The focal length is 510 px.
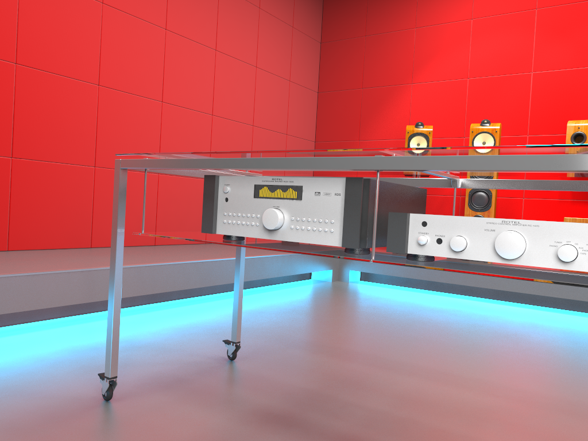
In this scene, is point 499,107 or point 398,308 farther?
point 499,107

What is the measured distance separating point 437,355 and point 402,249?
4.24 ft

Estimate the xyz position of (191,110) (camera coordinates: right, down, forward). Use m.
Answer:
(-0.76, -0.81, 3.76)

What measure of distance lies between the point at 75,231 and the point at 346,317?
5.53 ft

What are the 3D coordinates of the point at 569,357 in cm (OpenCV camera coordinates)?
(118, 58, 217)

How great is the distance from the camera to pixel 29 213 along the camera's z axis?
2.82 metres

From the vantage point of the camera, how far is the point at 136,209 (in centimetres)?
341

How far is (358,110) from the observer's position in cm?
491

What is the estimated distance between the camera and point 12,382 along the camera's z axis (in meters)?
1.53

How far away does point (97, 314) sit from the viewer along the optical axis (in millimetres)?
2470

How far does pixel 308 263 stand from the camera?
12.2 feet

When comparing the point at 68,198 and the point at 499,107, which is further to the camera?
the point at 499,107

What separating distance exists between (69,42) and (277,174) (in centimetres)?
216

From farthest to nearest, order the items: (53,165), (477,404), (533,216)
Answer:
(533,216), (53,165), (477,404)

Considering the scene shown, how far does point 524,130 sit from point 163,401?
3641 millimetres

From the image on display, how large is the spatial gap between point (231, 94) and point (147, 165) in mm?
2926

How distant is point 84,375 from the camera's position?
1616 mm

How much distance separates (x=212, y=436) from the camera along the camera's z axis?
1248 millimetres

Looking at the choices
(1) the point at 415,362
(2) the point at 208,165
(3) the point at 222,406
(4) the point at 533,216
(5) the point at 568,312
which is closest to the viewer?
(2) the point at 208,165

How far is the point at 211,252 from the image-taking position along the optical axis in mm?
3317

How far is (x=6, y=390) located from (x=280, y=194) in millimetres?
1020

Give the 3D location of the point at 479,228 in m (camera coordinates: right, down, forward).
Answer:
(0.32, 0.01, 0.89)

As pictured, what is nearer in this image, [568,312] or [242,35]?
[568,312]
